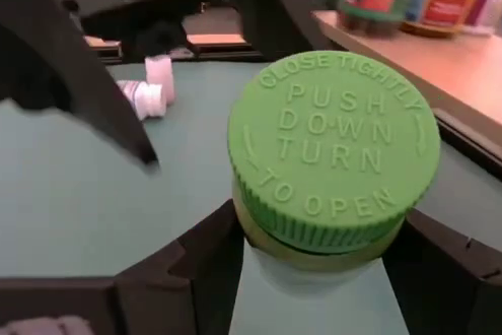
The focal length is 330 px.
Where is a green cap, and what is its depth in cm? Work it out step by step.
Position in the image: (335, 138)
Opposite edges: (248, 83), (405, 212)
Span in the image = sqrt((405 - 248)**2 + (212 - 83)**2) = 203 px
True span ~ 4.3 cm
Distance = focal length * true span / span in the image = 330 * 4.3 / 203 = 7.0 cm
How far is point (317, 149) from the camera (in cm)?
6.9
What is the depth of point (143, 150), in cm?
8.2
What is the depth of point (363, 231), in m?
0.065
